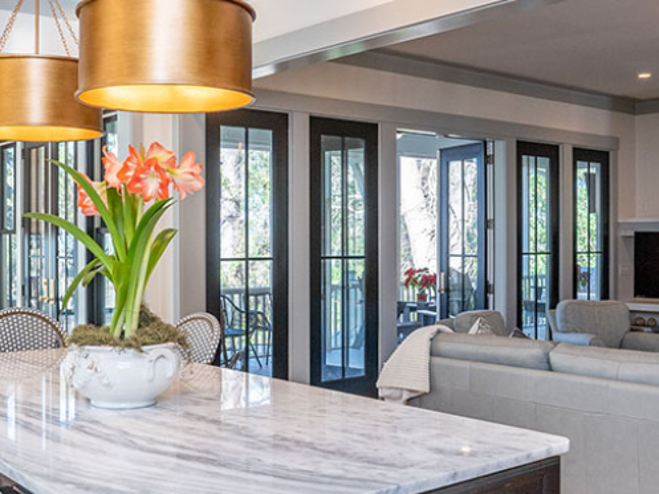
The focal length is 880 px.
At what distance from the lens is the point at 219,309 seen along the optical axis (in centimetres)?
583

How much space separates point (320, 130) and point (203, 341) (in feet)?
8.95

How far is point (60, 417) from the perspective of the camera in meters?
2.19

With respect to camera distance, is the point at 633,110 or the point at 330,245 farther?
the point at 633,110

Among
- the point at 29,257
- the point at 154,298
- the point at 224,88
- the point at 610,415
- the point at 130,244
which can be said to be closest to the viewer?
the point at 224,88

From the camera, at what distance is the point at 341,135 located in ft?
21.5

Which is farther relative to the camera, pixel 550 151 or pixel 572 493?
pixel 550 151

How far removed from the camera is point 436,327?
4892 mm

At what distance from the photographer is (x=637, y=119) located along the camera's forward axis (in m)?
9.28

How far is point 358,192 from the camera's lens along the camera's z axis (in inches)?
262

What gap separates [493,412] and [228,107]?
8.87ft

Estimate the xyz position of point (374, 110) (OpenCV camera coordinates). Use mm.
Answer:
(327, -1017, 6730)

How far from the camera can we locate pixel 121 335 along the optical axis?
2230mm

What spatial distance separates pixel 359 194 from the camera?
665 centimetres

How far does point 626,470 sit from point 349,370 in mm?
2919

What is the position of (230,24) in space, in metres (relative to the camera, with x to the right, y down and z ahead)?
(-0.22, -0.47, 1.91)

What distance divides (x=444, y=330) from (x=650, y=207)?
200 inches

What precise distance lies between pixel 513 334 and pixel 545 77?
118 inches

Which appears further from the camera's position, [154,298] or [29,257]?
[29,257]

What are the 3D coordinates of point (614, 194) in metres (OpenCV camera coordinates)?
(2.83, -0.51, 9.06)

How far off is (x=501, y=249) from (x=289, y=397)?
567 centimetres

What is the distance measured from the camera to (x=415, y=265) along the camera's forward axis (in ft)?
31.6

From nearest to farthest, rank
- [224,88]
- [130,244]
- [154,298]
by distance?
[224,88], [130,244], [154,298]
